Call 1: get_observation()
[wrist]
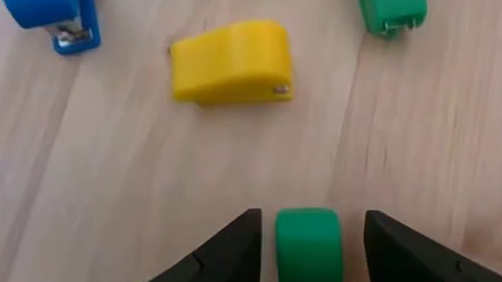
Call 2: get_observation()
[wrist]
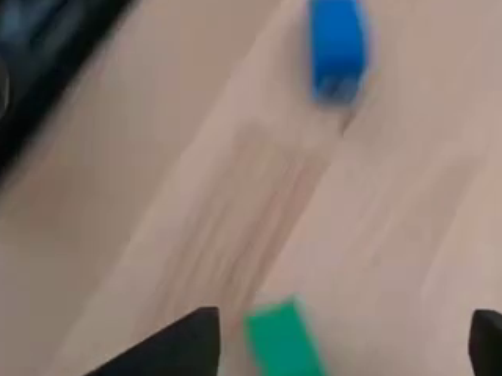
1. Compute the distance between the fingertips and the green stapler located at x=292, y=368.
4 cm
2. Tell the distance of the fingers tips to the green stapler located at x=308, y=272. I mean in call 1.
2 cm
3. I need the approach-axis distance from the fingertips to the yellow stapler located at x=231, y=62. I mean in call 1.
1 cm
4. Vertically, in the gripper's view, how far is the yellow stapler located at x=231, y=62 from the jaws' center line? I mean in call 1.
5 cm up
